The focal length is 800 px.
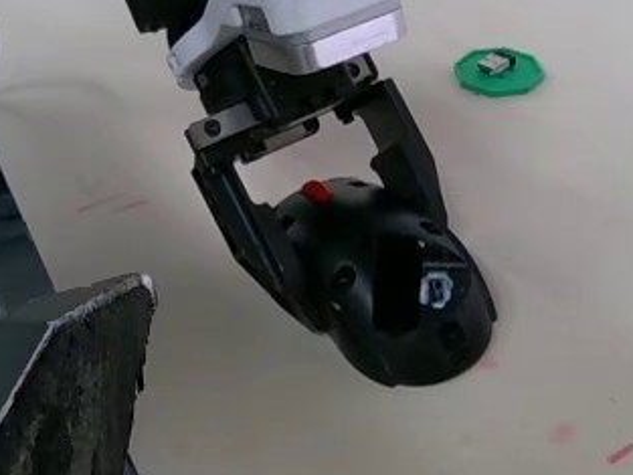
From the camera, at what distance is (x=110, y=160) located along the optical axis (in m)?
0.40

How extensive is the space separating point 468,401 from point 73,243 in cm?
18.7

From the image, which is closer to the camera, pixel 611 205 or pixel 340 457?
pixel 340 457

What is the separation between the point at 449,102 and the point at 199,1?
171 millimetres

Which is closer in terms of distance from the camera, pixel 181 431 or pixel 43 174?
pixel 181 431

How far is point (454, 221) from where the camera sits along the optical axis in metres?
0.34

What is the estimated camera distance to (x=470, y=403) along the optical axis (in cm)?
26.9

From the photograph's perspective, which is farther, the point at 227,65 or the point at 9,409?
the point at 227,65

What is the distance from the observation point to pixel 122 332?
0.296 feet

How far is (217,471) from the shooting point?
0.26 m

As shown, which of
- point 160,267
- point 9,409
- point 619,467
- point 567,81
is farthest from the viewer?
point 567,81

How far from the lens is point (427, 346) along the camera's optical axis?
27.2 centimetres

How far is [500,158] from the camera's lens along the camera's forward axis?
1.215ft

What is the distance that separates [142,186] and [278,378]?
13.9cm

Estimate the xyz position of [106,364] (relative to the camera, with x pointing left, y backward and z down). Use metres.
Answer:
(0.022, -0.085, 0.014)

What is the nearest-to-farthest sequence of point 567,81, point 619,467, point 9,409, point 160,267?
point 9,409, point 619,467, point 160,267, point 567,81

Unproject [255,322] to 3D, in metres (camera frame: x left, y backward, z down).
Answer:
(0.024, -0.306, 0.033)

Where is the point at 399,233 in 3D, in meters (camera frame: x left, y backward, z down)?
(-0.029, -0.285, -0.001)

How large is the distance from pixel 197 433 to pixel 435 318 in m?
0.09

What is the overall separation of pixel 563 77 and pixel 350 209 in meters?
0.19

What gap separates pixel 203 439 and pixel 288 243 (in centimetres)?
7.5

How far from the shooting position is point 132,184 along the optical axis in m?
0.38

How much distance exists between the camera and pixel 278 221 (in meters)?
0.29
